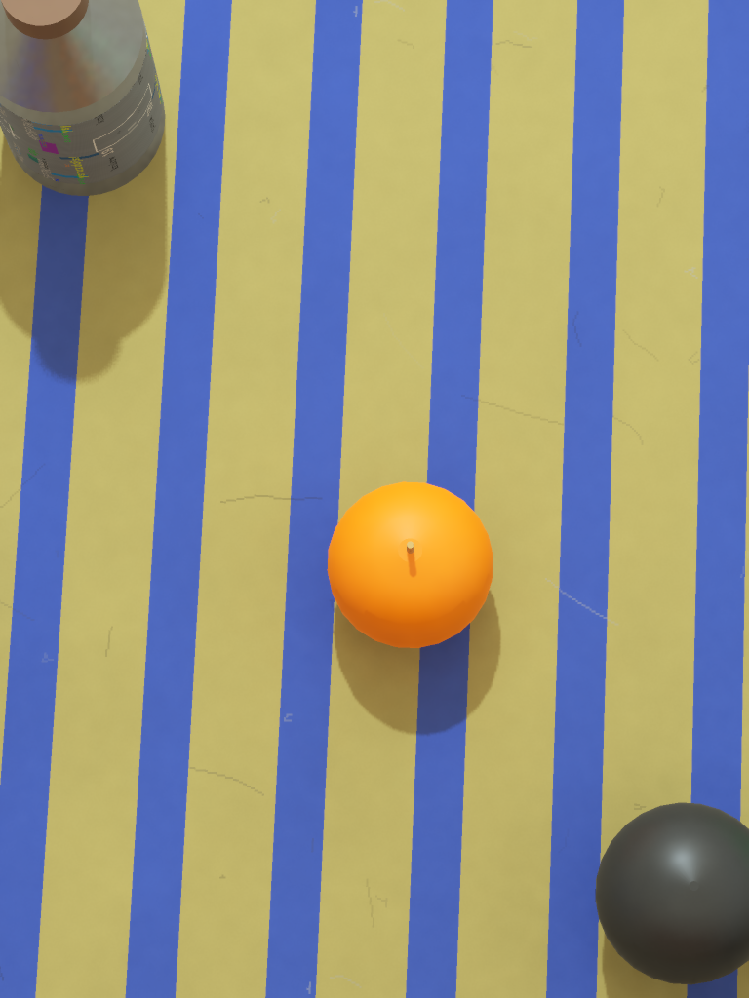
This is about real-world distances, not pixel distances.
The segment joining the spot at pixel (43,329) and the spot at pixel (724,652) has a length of 28.8 centimeters.
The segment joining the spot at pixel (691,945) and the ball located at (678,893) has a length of 2.0 centimeters.
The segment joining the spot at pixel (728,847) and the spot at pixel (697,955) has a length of 3.9 centimeters.
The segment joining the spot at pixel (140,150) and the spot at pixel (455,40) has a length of 13.3 centimeters.
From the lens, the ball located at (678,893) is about 104.1 centimeters away.
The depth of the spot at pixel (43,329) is 115.3 centimeters.
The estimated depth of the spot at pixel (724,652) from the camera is 112.3 centimeters.
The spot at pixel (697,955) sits 104.6 centimeters from the camera.
